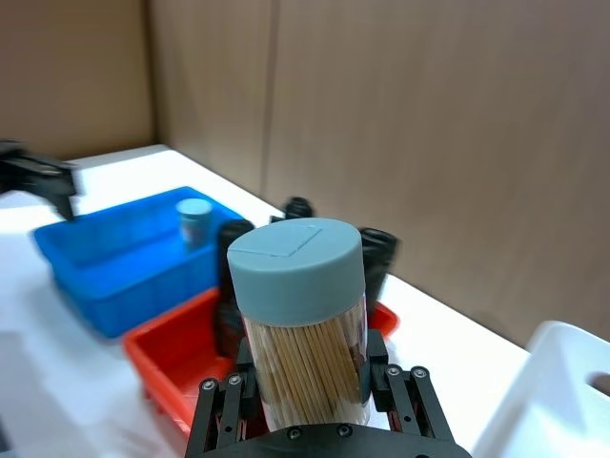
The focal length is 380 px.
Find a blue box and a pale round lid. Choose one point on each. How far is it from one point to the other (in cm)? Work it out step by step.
Blue box: pixel (124, 267), depth ≈ 54.8 cm
Pale round lid: pixel (297, 272), depth ≈ 11.0 cm
Offset in the image plane ≈ 26.4 cm
Depth offset = 54.8 - 11.0 = 43.8 cm
Total distance = √(offset in the image plane² + depth offset²) = √(26.4² + 43.8²) = 51.1 cm
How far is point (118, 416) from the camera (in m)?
0.360
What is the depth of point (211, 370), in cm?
40.8
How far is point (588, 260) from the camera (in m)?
0.421
